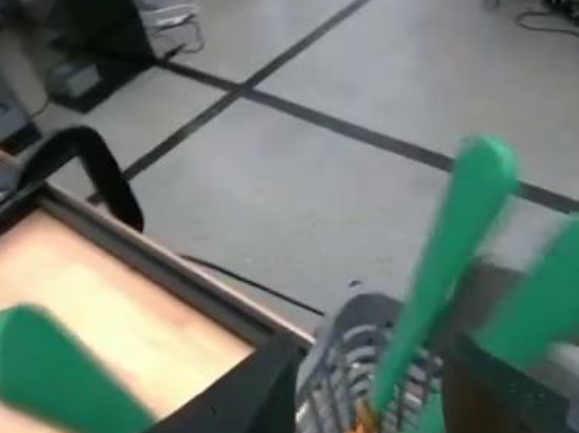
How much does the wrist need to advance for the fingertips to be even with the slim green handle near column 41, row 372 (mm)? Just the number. 7
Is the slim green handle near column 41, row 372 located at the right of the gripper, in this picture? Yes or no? no
